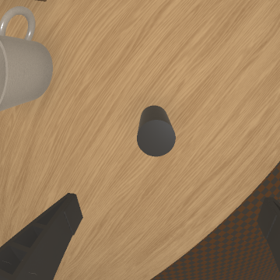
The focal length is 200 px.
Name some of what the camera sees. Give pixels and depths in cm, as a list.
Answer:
- cylinder (156,132): 17.8 cm

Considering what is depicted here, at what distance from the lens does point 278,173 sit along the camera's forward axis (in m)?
1.105

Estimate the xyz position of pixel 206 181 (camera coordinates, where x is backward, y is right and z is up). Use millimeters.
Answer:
(-284, 101, -65)

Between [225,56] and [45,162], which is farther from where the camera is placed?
[45,162]

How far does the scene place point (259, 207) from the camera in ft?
3.950

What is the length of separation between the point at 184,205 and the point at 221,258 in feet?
5.216

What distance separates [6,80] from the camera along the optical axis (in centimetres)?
15.0

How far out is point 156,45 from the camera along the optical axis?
22.3 centimetres

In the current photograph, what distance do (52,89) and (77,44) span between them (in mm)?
70

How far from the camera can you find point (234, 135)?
0.257 meters

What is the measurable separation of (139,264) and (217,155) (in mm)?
287

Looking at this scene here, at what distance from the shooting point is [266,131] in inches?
9.93

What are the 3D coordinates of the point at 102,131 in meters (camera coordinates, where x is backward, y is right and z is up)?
(-0.264, -0.052, 0.012)

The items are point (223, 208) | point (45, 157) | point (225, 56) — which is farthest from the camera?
point (223, 208)

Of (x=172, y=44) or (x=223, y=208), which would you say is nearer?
(x=172, y=44)

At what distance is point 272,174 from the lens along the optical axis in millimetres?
1108

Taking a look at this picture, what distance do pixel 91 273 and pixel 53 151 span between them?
1.025 ft

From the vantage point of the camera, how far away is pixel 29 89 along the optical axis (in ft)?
0.657
